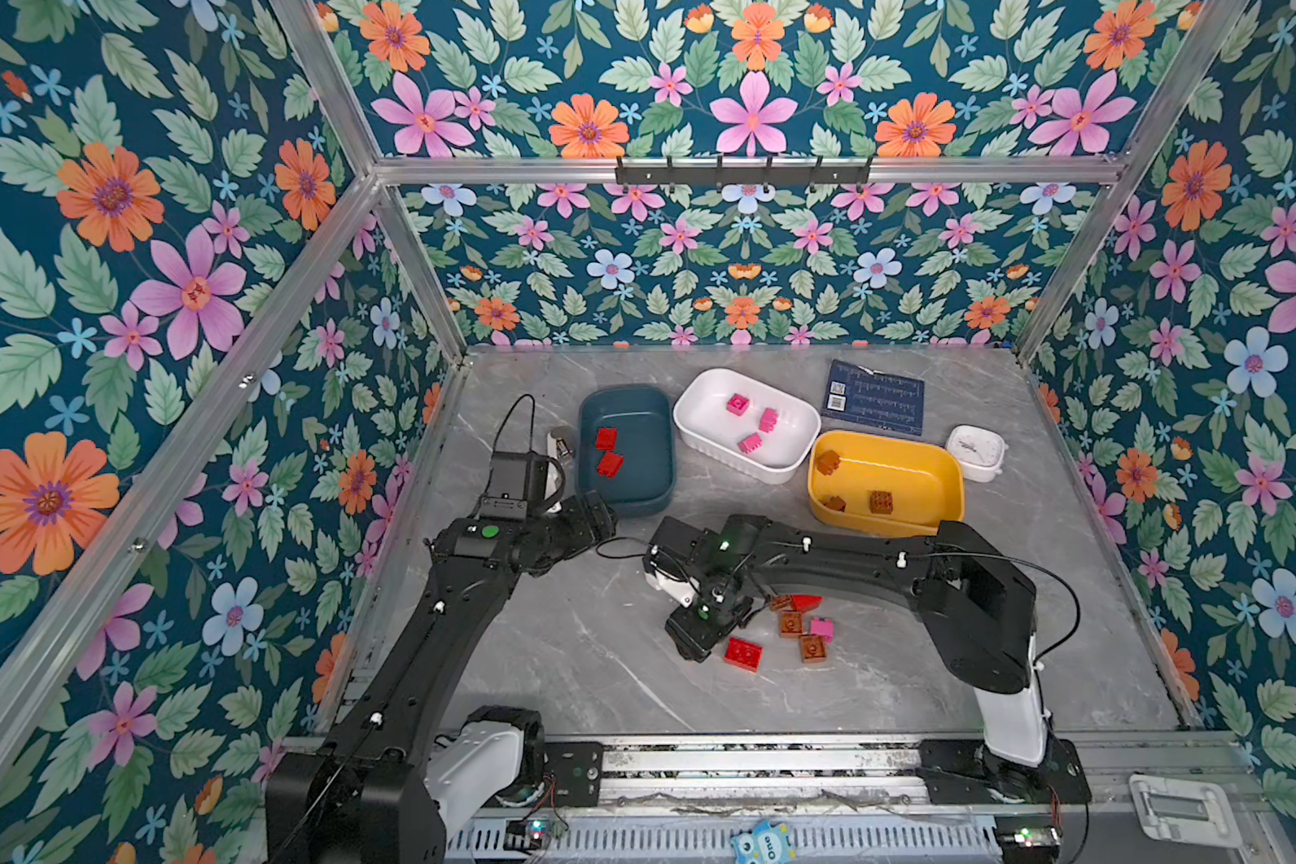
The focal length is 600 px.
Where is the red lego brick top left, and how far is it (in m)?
(610, 467), 1.034 m
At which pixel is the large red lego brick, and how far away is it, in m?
(740, 654), 0.839 m
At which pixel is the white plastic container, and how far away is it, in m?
(777, 449), 1.064 m
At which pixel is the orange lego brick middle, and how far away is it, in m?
(790, 625), 0.864 m
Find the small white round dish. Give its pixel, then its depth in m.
(980, 452), 1.024 m
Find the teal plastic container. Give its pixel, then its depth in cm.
(645, 466), 103.4 cm
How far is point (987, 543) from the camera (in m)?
0.52
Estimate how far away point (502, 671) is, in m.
0.84
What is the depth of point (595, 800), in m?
0.74
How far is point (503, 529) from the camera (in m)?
0.58
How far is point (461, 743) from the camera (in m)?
0.59
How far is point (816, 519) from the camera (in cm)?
97.1
